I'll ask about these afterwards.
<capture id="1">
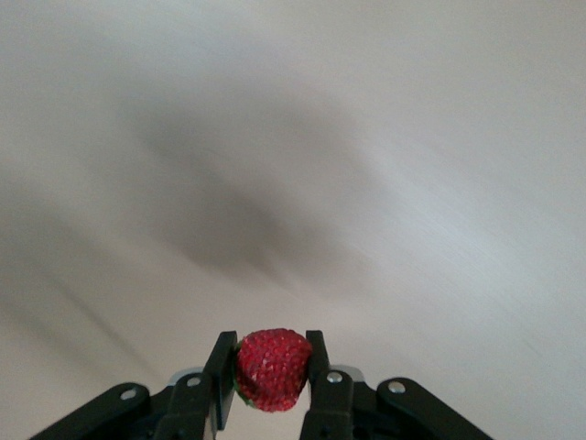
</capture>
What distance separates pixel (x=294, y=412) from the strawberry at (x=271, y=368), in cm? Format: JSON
{"answer_cm": 13.8}

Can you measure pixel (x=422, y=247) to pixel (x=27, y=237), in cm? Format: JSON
{"answer_cm": 26.4}

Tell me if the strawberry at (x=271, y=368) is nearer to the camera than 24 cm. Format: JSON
{"answer": true}

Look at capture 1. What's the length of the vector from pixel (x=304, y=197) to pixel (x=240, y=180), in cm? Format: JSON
{"answer_cm": 4.1}

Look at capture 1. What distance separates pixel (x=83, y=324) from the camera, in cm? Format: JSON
{"answer_cm": 25.0}

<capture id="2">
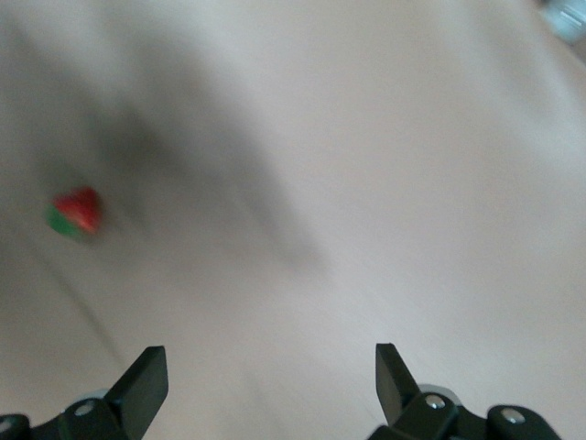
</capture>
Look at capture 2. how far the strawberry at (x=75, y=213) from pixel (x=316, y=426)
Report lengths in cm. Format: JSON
{"answer_cm": 24.6}

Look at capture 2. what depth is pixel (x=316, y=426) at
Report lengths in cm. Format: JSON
{"answer_cm": 27.6}

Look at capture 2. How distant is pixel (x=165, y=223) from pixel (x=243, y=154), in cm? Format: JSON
{"answer_cm": 7.9}

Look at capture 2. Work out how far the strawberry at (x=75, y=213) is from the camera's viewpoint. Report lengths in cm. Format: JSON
{"answer_cm": 26.2}

